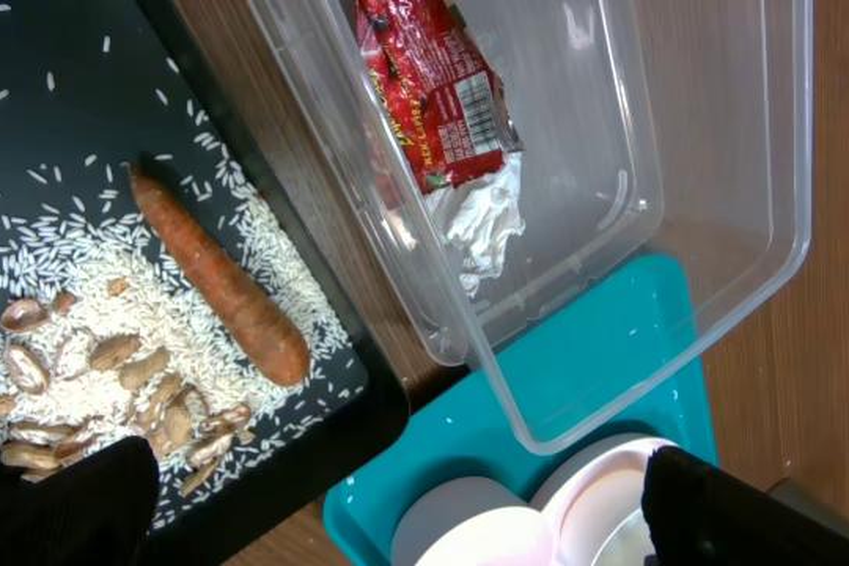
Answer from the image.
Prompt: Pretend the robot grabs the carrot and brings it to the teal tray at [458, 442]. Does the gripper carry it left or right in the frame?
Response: Right.

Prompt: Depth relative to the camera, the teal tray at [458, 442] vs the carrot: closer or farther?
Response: Farther.

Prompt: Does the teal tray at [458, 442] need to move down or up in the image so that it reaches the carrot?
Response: Up.

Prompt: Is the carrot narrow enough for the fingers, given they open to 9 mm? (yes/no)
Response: No.

